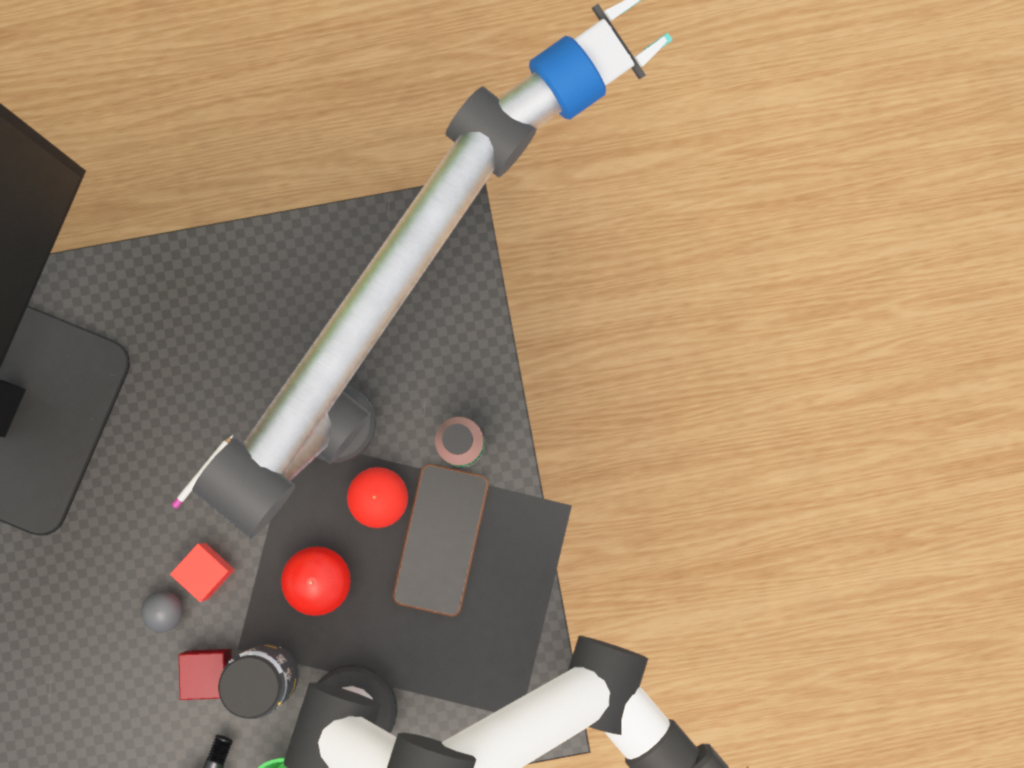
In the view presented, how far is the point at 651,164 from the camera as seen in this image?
252.4 centimetres

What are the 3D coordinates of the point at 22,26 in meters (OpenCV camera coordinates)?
(-0.765, -0.559, 2.545)

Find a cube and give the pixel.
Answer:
[201,673]

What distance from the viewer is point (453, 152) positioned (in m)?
1.60

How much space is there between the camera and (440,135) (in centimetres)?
252.9

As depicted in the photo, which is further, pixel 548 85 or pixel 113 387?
pixel 113 387

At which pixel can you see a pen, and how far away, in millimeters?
(189, 485), 1712 millimeters

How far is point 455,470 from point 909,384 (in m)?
1.03

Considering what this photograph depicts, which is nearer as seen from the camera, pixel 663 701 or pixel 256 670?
pixel 256 670

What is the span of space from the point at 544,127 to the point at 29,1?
2.725ft

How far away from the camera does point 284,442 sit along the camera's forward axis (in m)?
1.47

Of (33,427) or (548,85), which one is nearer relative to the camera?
(548,85)

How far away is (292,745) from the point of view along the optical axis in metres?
1.49

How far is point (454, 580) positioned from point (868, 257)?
3.578 feet

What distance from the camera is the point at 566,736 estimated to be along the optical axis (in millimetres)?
1490

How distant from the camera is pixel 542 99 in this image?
161.8 cm

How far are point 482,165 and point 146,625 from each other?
0.58 meters

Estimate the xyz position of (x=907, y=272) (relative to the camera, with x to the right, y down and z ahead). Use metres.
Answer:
(0.610, -0.172, 2.510)

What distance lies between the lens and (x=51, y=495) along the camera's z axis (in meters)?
1.71
